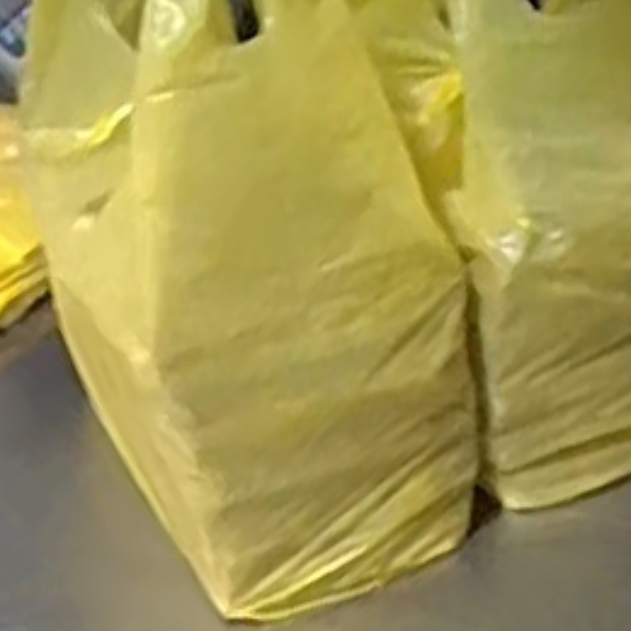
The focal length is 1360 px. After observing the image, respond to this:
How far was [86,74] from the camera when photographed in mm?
696

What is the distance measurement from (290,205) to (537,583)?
240 millimetres

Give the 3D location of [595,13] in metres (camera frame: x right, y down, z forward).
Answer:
(0.122, -0.131, 0.604)

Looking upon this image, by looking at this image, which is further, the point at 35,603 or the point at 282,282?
the point at 35,603

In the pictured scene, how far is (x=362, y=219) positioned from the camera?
1.910ft

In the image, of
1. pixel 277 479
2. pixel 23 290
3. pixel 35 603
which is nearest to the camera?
pixel 277 479

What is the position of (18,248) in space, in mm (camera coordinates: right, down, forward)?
(-194, -43, 888)

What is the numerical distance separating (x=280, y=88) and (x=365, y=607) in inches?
10.36

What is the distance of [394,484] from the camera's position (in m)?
0.646

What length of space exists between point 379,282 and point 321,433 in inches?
2.98

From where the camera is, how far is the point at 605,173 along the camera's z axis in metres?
0.603

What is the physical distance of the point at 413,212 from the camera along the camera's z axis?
59.0 centimetres

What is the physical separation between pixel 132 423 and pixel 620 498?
267 mm

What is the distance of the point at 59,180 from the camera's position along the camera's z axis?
0.665 m

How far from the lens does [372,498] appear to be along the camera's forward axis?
0.644m

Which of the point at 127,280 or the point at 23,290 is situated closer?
the point at 127,280

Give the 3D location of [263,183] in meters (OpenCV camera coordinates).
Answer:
(-0.022, -0.054, 0.564)

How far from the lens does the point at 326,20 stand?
22.39 inches

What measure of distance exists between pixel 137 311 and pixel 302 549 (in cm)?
14.0

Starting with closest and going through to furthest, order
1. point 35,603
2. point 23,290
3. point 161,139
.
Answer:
point 161,139
point 35,603
point 23,290

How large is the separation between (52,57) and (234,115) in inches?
6.31

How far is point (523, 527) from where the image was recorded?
2.285 feet
